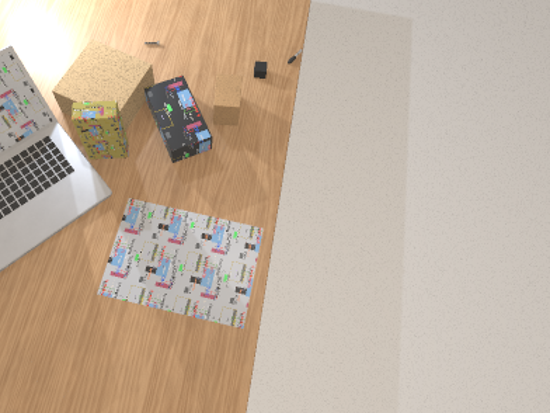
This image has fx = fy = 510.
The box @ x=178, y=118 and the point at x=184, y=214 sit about 8.3 inches from each other.
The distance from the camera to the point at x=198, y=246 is 41.6 inches.
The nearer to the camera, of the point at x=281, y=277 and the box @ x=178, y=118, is the box @ x=178, y=118.
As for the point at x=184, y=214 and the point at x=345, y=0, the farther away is the point at x=345, y=0.
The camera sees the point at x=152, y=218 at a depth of 41.9 inches.
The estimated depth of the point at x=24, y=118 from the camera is 41.1 inches.
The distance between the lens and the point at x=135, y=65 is 43.0 inches.
